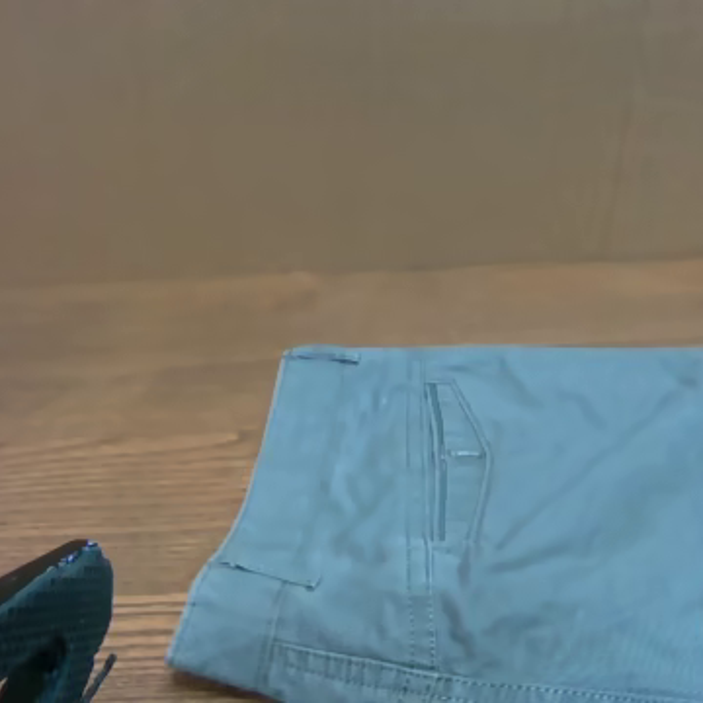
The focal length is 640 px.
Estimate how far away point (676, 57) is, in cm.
52.6
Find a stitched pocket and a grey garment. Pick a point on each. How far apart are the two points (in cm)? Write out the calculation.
Stitched pocket: pixel (459, 459), depth ≈ 33.5 cm
Grey garment: pixel (506, 500), depth ≈ 30.7 cm
Difference in the image plane ≈ 2.6 cm
Depth difference = 33.5 − 30.7 = 2.8 cm
Distance = √(difference in the image plane² + depth difference²) = √(2.6² + 2.8²) = 3.8 cm
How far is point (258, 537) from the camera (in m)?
0.301
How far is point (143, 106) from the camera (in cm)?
52.2
